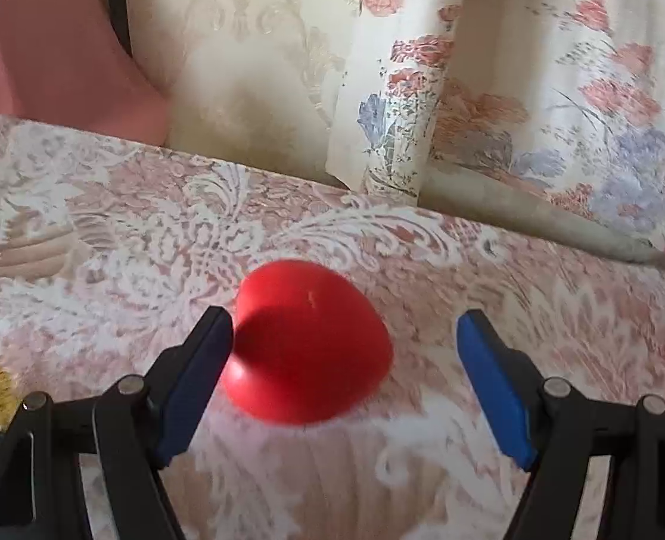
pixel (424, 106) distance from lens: 11.5in.
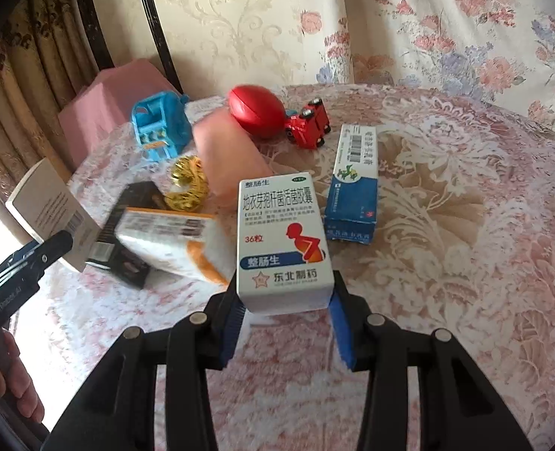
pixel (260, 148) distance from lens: 9.0in.
